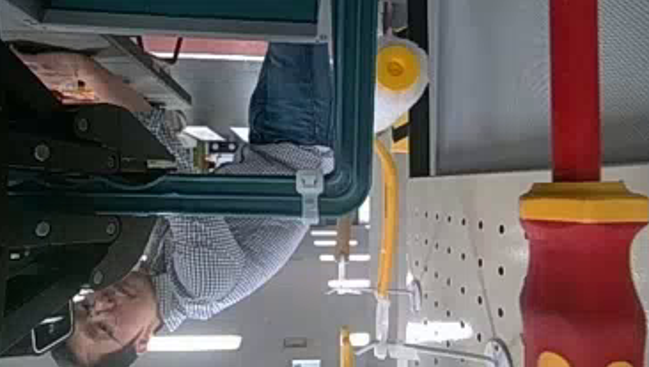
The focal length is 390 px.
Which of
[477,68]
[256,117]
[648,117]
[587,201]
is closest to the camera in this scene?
[587,201]

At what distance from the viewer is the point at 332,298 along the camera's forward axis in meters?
3.759

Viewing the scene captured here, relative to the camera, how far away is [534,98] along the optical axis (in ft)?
0.919

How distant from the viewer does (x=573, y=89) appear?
8.3 centimetres

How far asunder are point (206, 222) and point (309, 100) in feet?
1.418

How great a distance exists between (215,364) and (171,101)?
2.927 meters

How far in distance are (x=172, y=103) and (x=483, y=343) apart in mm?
1236

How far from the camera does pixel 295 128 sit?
3.475 feet

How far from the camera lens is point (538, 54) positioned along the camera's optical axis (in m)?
0.277

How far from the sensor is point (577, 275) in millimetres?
76

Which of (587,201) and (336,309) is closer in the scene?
(587,201)

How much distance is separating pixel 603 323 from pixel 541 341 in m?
0.012

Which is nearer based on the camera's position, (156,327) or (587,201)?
(587,201)

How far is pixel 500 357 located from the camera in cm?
25.9

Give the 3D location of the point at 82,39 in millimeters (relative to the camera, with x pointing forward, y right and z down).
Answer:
(741, -464, -276)

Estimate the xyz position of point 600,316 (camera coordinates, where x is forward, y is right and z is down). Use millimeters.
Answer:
(74, 54, 26)

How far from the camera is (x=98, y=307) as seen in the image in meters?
0.853

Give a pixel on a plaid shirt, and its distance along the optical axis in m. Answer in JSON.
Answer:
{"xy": [218, 263], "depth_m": 0.841}
